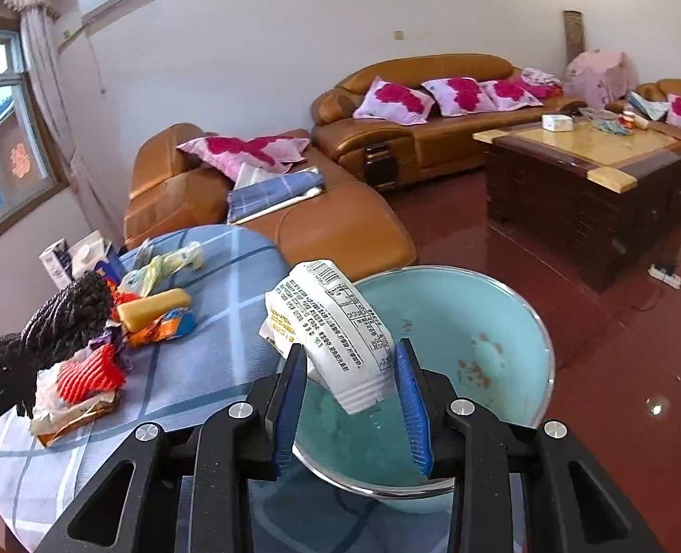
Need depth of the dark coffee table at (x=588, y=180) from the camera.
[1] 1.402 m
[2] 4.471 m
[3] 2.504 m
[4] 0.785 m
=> 4
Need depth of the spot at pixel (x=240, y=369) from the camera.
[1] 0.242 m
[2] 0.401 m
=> 1
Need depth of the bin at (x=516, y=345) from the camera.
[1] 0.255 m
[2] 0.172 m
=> 1
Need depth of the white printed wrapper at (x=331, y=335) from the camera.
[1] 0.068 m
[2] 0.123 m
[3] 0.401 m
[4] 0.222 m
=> 2
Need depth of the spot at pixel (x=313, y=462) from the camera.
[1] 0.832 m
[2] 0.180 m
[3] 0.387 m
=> 2
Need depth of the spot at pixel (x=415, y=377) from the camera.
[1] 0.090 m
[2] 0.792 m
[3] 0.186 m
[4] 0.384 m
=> 1
